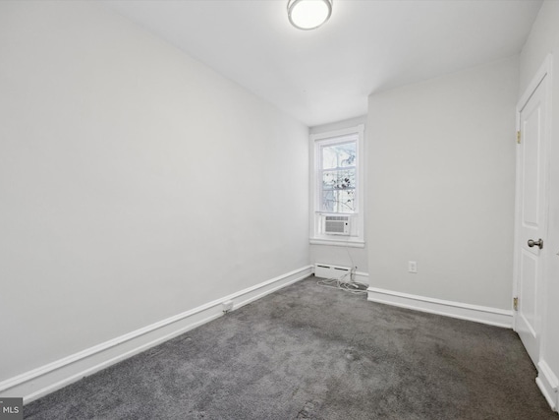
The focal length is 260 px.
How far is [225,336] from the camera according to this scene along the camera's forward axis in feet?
7.43

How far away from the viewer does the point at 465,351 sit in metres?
2.09

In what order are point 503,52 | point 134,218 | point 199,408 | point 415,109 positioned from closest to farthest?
point 199,408 → point 134,218 → point 503,52 → point 415,109

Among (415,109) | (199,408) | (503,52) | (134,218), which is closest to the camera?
(199,408)

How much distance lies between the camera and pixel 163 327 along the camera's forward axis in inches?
84.8

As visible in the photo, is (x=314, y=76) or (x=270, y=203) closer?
(x=314, y=76)

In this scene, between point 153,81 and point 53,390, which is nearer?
point 53,390

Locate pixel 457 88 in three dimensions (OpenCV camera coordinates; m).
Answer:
(1.87, -1.28, 2.81)

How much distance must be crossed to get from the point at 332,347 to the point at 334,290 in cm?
155

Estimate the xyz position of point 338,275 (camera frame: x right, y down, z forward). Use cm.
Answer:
(91, 103, 410)

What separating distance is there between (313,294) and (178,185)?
7.32 ft

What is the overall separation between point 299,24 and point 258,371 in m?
2.51

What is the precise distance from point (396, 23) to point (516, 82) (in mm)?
1432

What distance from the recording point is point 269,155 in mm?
3552

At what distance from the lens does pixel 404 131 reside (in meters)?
3.09

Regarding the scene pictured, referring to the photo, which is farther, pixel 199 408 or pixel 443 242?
pixel 443 242

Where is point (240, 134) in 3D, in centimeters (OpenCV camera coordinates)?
(-47, -89, 303)

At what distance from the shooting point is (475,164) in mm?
2724

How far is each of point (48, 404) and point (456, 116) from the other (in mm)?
4055

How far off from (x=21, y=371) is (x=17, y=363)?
0.18 ft

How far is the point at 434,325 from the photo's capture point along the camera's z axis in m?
2.56

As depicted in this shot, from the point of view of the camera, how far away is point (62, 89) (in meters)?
1.59

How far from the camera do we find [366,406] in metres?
1.47
